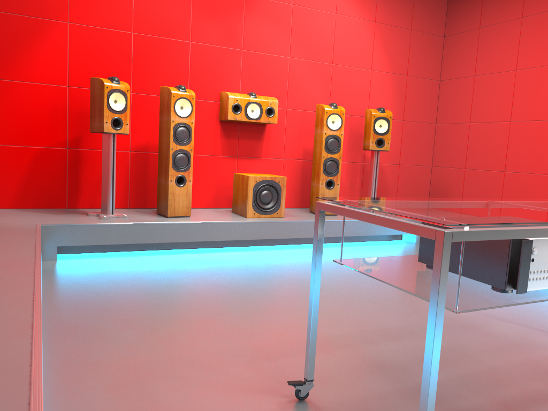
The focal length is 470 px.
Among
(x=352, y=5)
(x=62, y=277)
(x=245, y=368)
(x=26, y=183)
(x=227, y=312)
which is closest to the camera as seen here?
(x=245, y=368)

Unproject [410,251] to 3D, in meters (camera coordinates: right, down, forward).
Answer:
(1.23, 0.42, 4.26)

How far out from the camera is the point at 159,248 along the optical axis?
12.3 ft

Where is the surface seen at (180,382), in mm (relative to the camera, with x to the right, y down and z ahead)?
(-329, 625, 1671)

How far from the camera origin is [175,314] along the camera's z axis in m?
2.34

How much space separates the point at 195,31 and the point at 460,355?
345 centimetres

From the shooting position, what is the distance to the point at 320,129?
14.5ft

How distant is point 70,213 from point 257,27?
2.38 meters

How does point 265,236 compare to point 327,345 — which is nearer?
point 327,345

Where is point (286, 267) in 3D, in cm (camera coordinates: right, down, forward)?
(9, 45, 341)

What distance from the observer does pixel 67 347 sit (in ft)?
6.25

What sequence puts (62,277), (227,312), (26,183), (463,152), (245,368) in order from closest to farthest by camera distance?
1. (245,368)
2. (227,312)
3. (62,277)
4. (26,183)
5. (463,152)

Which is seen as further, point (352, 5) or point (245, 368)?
point (352, 5)

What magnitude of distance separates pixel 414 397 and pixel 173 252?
2.42 meters

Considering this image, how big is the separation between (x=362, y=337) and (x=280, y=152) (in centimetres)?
284

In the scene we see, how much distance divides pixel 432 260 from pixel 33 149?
339 centimetres

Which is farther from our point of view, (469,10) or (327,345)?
(469,10)

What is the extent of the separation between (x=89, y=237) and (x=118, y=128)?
0.84m

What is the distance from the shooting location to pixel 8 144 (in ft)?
12.2

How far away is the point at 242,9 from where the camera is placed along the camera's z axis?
440cm

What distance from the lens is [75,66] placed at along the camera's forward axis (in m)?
3.85

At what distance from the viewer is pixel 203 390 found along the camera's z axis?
1.63 meters

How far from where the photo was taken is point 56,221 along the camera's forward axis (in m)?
3.34
